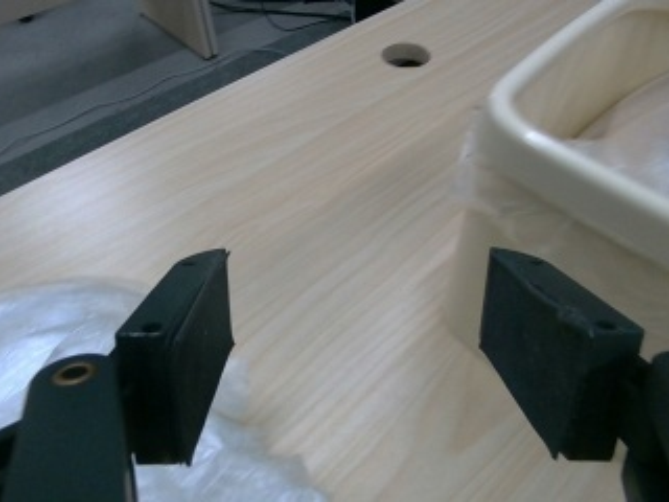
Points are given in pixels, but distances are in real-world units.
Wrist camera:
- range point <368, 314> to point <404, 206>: 9.6cm
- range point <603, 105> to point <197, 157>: 28.9cm
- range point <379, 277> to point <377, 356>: 5.6cm
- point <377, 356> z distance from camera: 26.4cm
